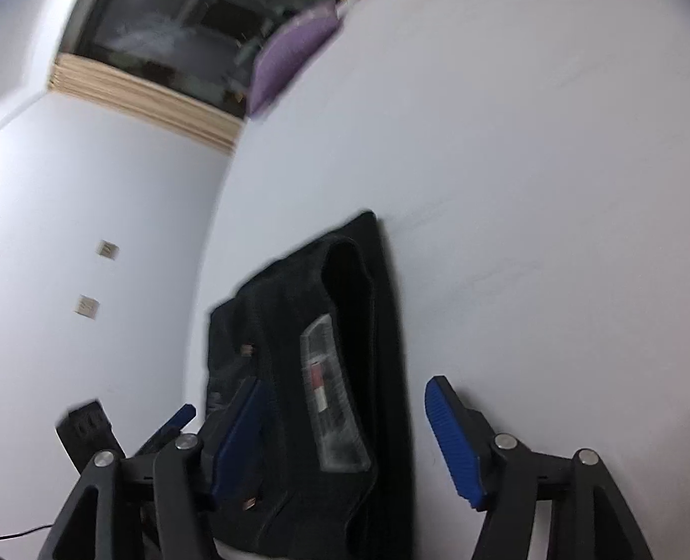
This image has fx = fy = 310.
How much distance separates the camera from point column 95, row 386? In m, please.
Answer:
0.876 metres
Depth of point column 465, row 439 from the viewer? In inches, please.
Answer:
2.9 inches
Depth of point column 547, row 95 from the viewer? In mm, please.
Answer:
141 millimetres
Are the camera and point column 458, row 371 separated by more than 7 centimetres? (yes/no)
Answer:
yes
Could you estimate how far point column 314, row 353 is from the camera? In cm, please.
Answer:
17.0 centimetres
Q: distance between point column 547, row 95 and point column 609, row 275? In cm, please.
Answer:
12.7 centimetres
